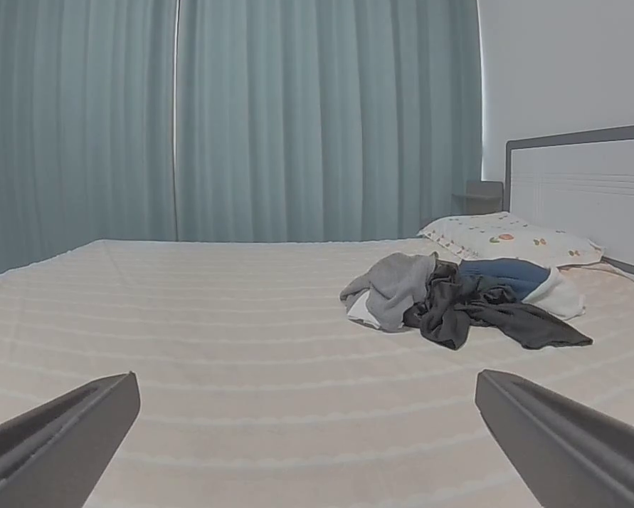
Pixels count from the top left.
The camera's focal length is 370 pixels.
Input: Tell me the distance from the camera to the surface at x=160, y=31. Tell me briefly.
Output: The scene depth at the surface at x=160, y=31 is 1657 millimeters.
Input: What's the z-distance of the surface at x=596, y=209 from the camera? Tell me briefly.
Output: The scene depth at the surface at x=596, y=209 is 1087 millimeters.
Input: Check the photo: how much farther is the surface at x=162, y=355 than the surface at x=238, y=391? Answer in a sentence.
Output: Along the optical axis, the surface at x=162, y=355 lies beyond the surface at x=238, y=391 by 80 millimeters.
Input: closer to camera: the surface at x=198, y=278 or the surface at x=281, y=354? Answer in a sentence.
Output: Of the surface at x=198, y=278 and the surface at x=281, y=354, nearest the camera position is the surface at x=281, y=354.
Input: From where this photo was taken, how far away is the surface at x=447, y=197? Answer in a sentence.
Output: The image puts the surface at x=447, y=197 at a depth of 2003 millimeters.
